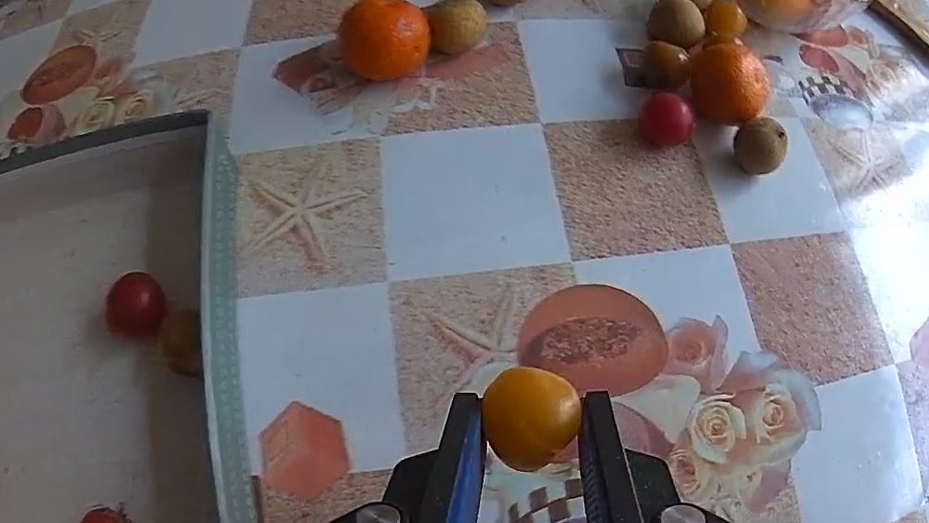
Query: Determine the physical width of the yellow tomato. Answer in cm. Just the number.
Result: 2.1
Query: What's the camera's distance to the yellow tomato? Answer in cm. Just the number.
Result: 11.2
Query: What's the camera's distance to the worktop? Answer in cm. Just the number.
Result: 21.5
